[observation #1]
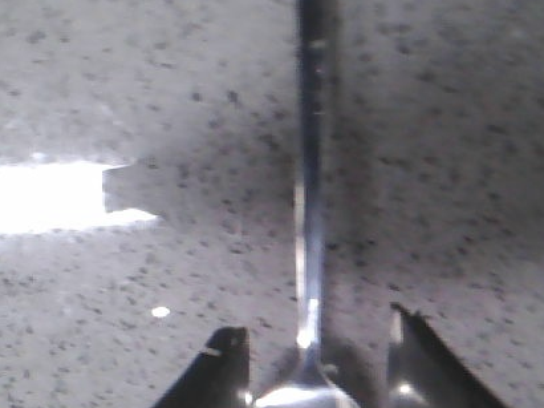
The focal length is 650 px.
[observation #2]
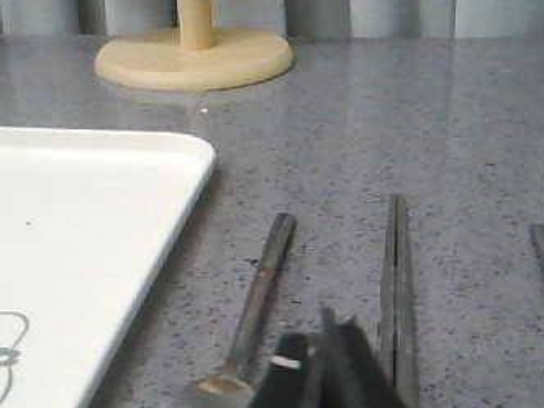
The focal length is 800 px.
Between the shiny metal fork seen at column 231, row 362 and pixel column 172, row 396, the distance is 23 mm.
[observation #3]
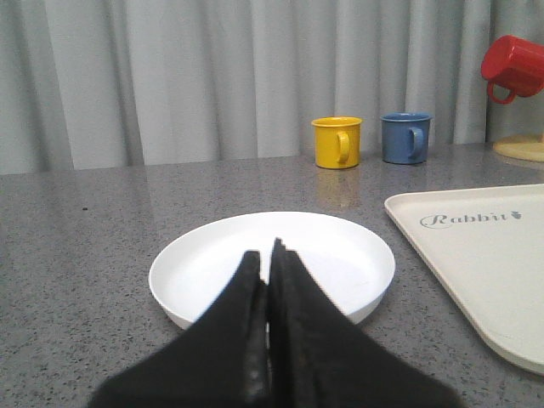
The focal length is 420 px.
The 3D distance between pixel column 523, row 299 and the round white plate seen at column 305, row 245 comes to 173 mm.
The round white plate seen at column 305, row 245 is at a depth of 384 mm.
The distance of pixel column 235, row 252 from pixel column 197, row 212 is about 128 mm.
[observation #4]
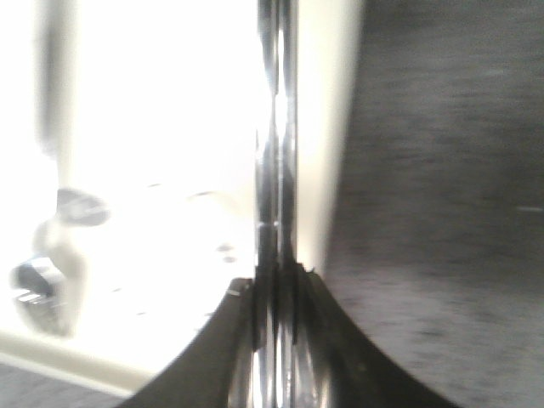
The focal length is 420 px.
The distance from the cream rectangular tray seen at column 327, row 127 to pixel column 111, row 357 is 158 mm.
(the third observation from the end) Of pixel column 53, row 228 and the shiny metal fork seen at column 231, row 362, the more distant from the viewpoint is pixel column 53, row 228.
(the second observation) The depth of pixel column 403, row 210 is 378 mm.
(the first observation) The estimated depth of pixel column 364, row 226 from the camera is 174 mm.
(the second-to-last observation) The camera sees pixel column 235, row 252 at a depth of 376 mm.
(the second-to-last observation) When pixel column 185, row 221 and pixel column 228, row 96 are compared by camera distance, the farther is pixel column 228, row 96.
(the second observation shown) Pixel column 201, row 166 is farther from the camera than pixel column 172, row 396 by 160 mm.
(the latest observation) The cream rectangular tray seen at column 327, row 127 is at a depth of 175 mm.
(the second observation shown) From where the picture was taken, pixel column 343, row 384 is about 95 mm away.
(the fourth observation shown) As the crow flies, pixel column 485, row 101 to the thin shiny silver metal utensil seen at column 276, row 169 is 108 mm.
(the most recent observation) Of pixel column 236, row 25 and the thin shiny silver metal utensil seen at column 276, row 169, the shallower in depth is the thin shiny silver metal utensil seen at column 276, row 169.
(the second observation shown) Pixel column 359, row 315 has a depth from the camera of 301 mm.
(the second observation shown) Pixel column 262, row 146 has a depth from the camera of 464 mm.
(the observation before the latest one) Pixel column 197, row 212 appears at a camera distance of 488 mm.
